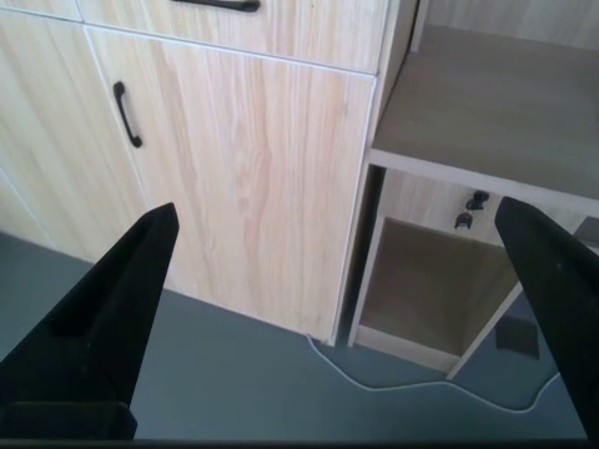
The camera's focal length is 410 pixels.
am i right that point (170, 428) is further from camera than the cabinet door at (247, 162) Yes.
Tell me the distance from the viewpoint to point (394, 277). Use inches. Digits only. 42.3
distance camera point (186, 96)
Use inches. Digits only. 24.0
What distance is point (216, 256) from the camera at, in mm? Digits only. 891
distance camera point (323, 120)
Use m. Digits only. 0.567
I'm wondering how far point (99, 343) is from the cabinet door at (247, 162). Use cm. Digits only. 59.7
